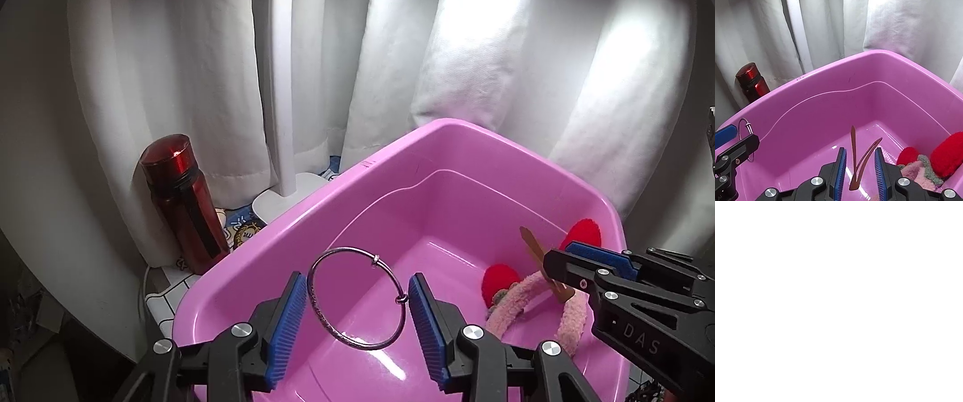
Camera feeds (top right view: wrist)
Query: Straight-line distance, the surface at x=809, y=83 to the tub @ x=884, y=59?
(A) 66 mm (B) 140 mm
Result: B
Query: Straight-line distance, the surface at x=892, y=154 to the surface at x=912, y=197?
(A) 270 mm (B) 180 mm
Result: A
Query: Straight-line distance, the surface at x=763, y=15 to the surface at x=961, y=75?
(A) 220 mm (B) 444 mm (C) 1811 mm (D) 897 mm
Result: B
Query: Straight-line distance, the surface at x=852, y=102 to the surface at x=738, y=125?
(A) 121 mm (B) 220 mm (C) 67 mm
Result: B
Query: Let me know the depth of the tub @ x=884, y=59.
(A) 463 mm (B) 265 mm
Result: B
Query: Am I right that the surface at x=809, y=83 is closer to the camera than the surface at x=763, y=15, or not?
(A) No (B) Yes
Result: B
